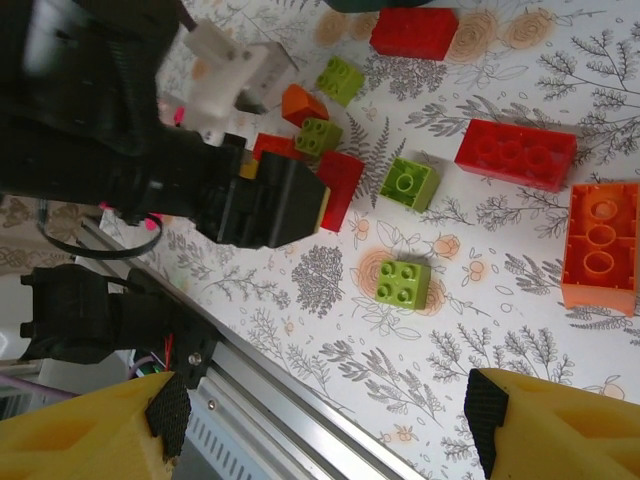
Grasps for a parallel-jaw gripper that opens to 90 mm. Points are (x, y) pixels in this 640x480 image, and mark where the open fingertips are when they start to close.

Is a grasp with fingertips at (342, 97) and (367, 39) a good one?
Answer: No

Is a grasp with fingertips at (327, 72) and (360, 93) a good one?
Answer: Yes

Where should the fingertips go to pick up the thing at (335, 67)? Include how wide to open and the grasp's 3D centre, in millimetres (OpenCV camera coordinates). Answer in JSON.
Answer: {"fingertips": [[322, 67], [364, 104]], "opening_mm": 71, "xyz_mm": [18, -142, 356]}

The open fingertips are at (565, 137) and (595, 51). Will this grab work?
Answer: No

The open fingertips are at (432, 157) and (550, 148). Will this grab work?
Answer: No

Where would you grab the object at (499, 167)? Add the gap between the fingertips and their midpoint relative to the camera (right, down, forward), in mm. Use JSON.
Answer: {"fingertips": [[499, 198], [533, 120]], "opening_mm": 55, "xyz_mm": [127, -53, 255]}

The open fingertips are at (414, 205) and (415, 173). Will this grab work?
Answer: No

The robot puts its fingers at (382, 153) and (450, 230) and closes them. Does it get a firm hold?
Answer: Yes

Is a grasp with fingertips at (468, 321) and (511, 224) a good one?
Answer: No

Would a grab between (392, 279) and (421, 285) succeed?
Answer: No

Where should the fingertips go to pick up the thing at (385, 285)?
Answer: [[375, 279], [441, 291]]

